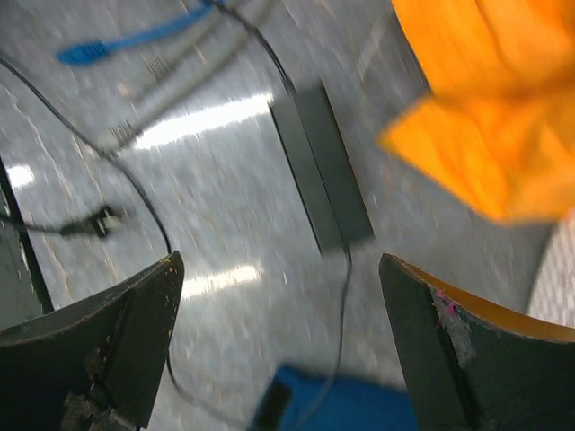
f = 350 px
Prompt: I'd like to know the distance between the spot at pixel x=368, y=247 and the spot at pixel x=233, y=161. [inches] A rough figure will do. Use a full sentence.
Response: Measured point to point, the spot at pixel x=368, y=247 and the spot at pixel x=233, y=161 are 5 inches apart.

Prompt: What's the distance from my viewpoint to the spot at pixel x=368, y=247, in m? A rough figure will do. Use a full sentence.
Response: The spot at pixel x=368, y=247 appears at a camera distance of 0.28 meters.

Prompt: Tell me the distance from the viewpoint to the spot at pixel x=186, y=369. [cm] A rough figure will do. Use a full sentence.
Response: The spot at pixel x=186, y=369 appears at a camera distance of 30 centimeters.

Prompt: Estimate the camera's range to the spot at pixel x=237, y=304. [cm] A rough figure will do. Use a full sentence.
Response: Looking through the camera, the spot at pixel x=237, y=304 is about 29 centimeters away.

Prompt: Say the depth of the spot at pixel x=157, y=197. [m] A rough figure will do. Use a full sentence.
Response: From where the picture was taken, the spot at pixel x=157, y=197 is about 0.28 meters away.

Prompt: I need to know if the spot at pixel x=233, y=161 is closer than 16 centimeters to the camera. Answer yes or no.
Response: no

